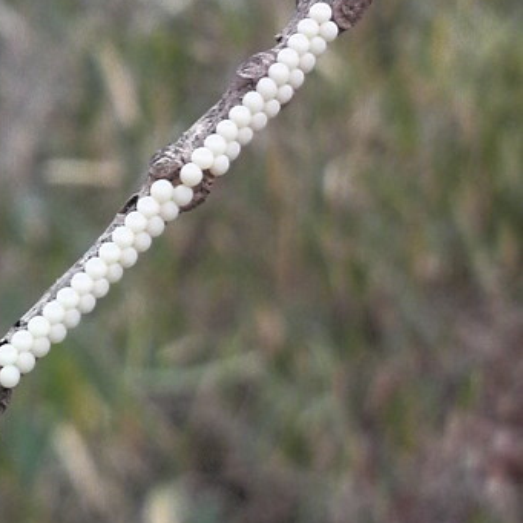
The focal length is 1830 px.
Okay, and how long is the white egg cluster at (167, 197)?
4cm
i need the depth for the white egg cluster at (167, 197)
14cm
